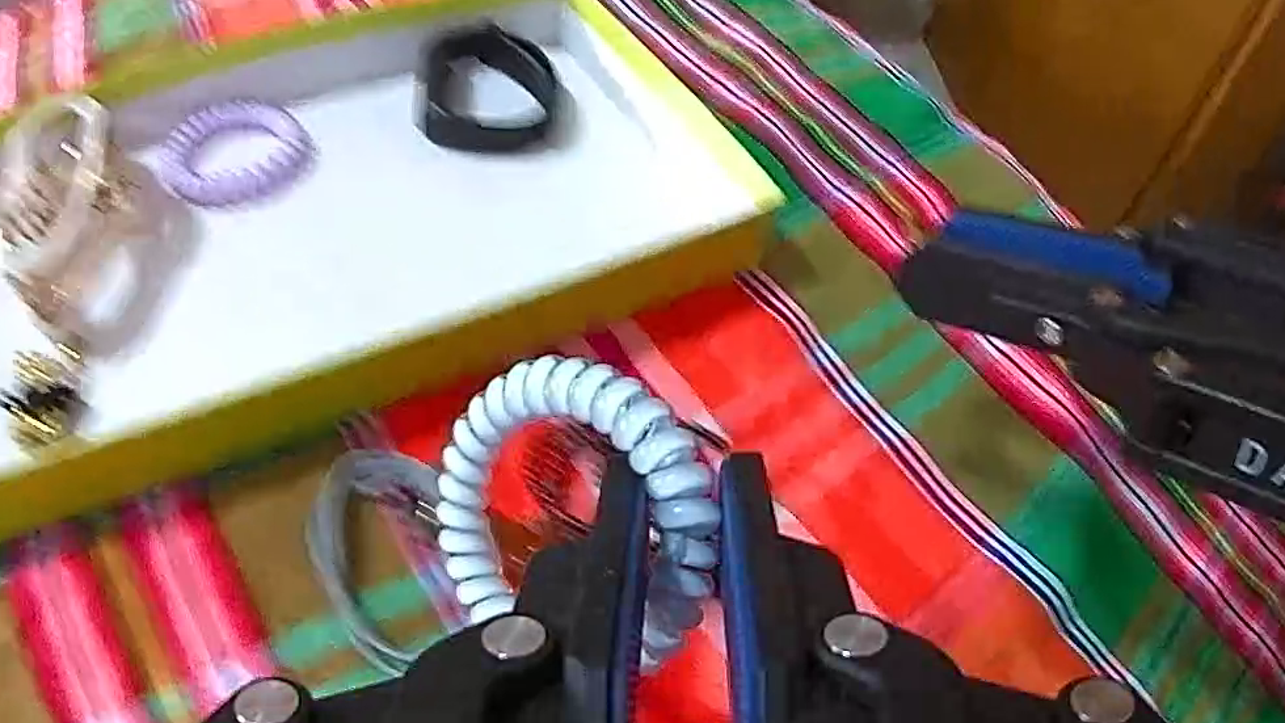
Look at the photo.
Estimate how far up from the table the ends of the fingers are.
I'd estimate 7.8 centimeters.
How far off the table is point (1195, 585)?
It's 0.0 centimeters up.
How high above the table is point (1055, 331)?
It's 9.5 centimeters up.
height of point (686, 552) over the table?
It's 8.4 centimeters up.
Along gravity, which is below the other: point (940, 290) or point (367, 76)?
It's point (367, 76).
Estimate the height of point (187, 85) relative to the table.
It's 1.8 centimeters up.
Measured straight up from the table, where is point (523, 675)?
Its height is 11.4 centimeters.
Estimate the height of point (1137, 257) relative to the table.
Its height is 9.6 centimeters.
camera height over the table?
It's 19.5 centimeters up.
